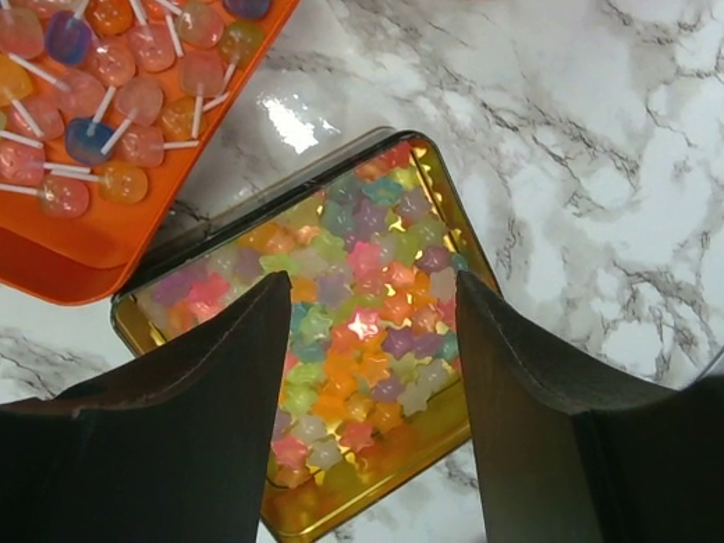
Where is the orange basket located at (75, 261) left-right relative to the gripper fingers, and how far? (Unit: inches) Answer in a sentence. Laterally, the orange basket located at (75, 261) lies away from the gripper tips by 6.0 in to the left.
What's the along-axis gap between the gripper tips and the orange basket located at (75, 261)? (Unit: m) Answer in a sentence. The forward distance from the fingertips along the tool axis to the orange basket located at (75, 261) is 0.076 m.
